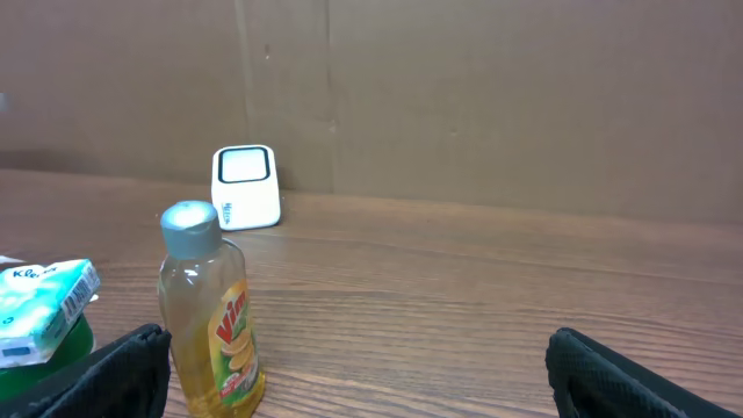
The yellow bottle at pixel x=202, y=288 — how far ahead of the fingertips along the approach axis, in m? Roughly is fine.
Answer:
0.11 meters.
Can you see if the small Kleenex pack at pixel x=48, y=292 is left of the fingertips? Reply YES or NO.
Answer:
YES.
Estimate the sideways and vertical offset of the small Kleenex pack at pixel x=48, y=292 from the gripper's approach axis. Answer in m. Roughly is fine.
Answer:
0.20 meters left; 0.07 meters down.
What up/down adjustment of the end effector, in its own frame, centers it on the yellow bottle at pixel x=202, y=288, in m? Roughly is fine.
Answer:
0.06 meters down.
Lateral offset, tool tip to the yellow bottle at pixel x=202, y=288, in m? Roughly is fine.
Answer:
0.10 meters left.
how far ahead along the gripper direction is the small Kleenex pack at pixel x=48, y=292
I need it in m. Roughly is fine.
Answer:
0.12 meters.
